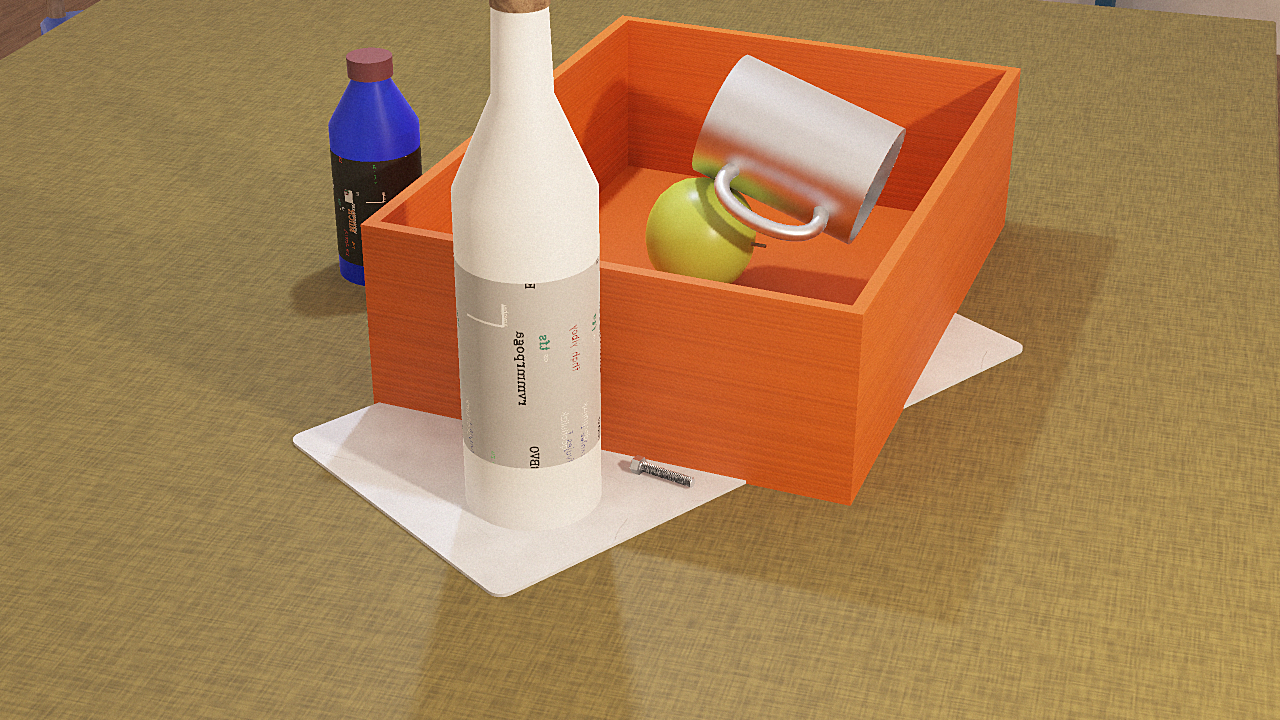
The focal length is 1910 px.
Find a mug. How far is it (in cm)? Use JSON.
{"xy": [794, 153], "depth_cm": 120.6}
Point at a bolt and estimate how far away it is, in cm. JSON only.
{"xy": [659, 471], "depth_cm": 107.7}
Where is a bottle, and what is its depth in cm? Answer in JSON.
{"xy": [527, 292], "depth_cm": 96.5}
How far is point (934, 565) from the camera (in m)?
1.012
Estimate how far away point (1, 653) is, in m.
0.943
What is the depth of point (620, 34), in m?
1.407
